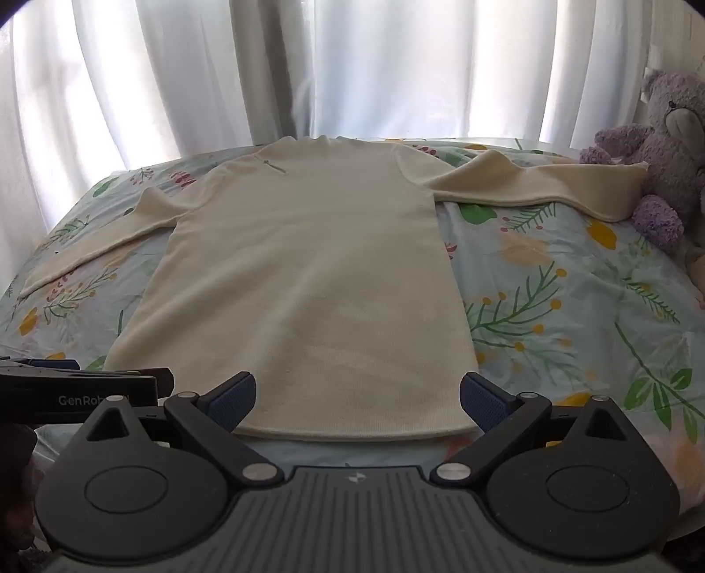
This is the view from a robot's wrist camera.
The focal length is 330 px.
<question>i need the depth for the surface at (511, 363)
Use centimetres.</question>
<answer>I'd estimate 27.4 cm.</answer>
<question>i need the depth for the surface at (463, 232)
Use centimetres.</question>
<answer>I'd estimate 39.5 cm.</answer>
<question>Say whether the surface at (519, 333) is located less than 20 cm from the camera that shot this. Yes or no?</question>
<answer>No.</answer>
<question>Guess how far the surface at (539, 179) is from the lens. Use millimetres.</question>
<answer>459 mm, roughly.</answer>
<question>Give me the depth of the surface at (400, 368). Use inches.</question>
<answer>That's 10.9 in.</answer>
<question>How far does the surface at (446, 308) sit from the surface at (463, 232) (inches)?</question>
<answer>About 5.1 in apart.</answer>
